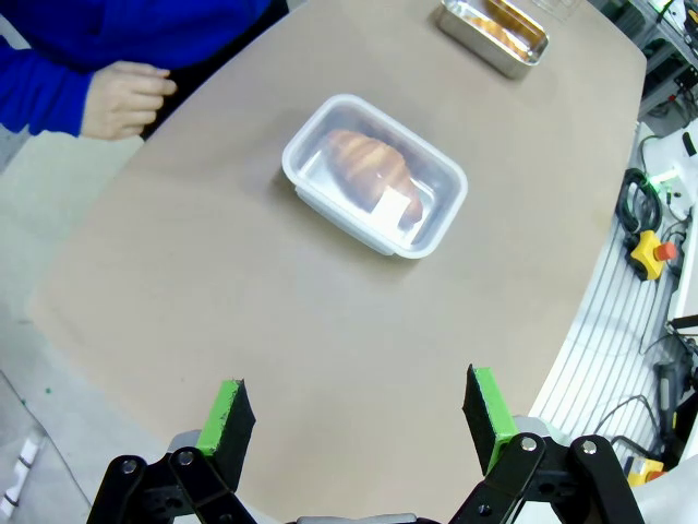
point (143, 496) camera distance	8.7 cm
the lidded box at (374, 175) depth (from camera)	43.7 cm
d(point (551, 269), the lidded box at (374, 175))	28.1 cm
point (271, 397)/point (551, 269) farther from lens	point (551, 269)
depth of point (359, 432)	41.7 cm
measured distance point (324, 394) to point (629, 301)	67.4 cm
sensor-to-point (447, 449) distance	43.0 cm
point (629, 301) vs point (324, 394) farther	point (629, 301)
